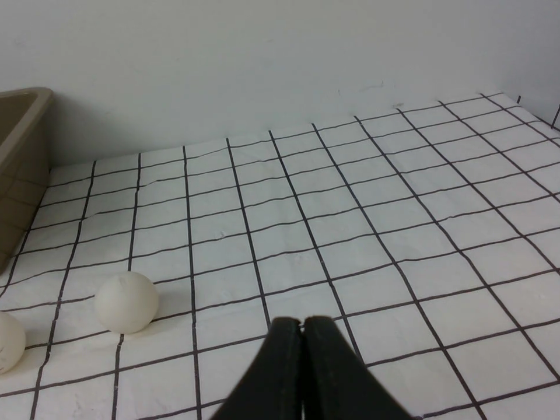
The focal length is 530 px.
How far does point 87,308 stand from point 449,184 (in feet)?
1.015

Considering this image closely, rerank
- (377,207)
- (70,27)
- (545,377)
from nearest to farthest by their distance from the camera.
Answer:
(545,377) < (377,207) < (70,27)

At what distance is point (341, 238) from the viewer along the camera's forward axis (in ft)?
1.351

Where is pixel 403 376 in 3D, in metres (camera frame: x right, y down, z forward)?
(0.070, 0.094, 0.297)

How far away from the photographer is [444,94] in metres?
0.606

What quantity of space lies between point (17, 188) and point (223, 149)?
205 millimetres

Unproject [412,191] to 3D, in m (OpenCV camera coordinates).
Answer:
(0.115, -0.016, 0.457)

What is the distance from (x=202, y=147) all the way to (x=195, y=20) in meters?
0.132

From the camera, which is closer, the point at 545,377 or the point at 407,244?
the point at 545,377

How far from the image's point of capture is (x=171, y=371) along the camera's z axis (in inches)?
12.69

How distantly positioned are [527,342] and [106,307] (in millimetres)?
257

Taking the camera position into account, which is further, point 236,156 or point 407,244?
point 236,156

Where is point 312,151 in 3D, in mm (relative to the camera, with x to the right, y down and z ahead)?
(33, -60, 543)

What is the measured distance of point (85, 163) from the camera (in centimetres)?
58.4

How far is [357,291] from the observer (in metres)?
0.360

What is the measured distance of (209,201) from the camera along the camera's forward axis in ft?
1.598

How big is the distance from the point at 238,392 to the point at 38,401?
0.284 m

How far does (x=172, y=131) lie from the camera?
1.909 feet

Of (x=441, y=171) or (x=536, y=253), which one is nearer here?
(x=536, y=253)

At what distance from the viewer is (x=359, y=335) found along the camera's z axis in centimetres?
32.7

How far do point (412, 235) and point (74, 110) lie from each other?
1.211 ft

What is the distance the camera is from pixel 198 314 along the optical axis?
362 millimetres

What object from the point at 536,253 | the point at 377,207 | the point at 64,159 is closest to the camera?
the point at 536,253
